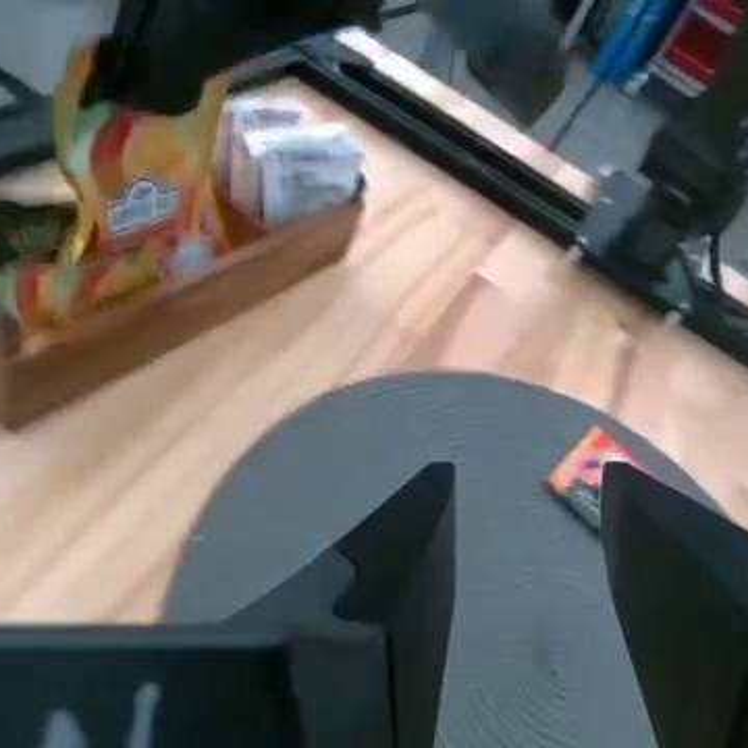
lateral gap from the fingertips to the wooden tray seen at (23, 375) (millimeters; use signs: + is left) = 194
gripper approach offset of the wooden tray seen at (23, 375) (millimeters) = 161
